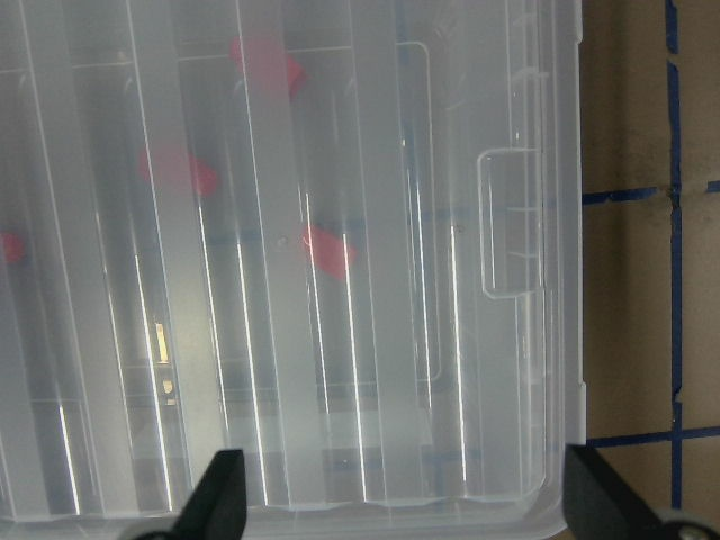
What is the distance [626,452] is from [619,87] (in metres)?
0.35

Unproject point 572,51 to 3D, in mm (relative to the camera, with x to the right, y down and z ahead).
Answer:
(117, -123, 296)

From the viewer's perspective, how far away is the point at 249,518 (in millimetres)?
339

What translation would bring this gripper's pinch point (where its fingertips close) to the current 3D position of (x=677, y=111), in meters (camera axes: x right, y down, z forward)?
(0.268, -0.199, 0.304)

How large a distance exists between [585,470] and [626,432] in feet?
1.46

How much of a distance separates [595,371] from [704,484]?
0.17 m

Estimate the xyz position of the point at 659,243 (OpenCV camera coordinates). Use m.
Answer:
(0.272, -0.021, 0.482)

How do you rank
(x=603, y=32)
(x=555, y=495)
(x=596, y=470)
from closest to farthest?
(x=596, y=470) → (x=555, y=495) → (x=603, y=32)

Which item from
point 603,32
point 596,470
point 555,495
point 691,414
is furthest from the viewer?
point 691,414

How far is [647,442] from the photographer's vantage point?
20.14 inches

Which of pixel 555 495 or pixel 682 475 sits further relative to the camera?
pixel 682 475

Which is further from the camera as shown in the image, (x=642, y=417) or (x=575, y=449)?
(x=642, y=417)

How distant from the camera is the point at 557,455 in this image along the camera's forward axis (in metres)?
0.34

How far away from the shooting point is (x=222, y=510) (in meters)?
0.12

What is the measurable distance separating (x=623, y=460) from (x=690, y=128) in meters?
0.32

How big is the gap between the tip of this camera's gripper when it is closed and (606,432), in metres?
0.43

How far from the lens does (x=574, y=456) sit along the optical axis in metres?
0.14

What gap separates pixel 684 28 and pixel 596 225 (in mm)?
186

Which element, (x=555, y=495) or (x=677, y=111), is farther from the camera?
(x=677, y=111)

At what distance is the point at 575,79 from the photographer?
29.4 cm

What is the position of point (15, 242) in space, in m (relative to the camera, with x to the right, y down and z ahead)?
(-0.262, -0.018, 0.385)

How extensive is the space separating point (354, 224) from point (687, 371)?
14.21 inches

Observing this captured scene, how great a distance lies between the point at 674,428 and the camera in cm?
50.9

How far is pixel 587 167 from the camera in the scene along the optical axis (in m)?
0.47

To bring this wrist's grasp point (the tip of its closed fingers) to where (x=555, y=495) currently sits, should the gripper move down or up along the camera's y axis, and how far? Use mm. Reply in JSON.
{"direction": "down", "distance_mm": 88}

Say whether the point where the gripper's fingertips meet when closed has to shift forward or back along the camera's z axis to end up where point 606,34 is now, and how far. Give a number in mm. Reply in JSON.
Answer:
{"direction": "forward", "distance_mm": 295}

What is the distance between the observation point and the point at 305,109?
38.6 cm
